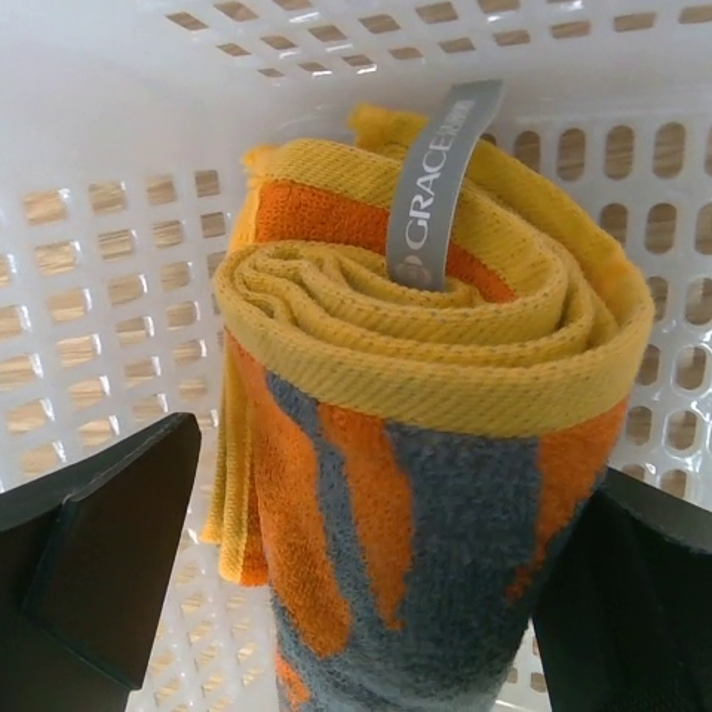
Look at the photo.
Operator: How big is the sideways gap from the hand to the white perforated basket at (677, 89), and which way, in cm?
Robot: 7.0 cm right
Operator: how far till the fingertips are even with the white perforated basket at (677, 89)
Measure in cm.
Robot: about 3.9 cm
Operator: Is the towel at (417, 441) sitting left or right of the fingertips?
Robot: right
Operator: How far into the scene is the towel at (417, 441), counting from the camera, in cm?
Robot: about 8.3 cm
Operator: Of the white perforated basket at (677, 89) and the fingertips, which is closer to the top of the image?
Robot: the white perforated basket at (677, 89)
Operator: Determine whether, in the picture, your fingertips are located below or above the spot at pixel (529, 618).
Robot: above
